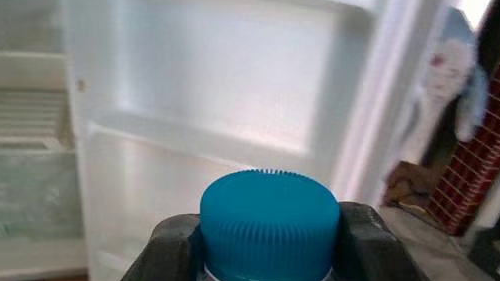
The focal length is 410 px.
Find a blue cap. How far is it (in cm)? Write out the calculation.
Pixel: (267, 220)
Edge pixels: (202, 233), (335, 233)
Size in pixels = 335 - 202 = 133 px
True size ≈ 2.7 cm
Depth = focal length * true size / size in pixels = 410 * 2.7 / 133 = 8.3 cm
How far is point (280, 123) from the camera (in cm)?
51.1
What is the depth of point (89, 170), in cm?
57.8
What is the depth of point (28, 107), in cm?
88.2
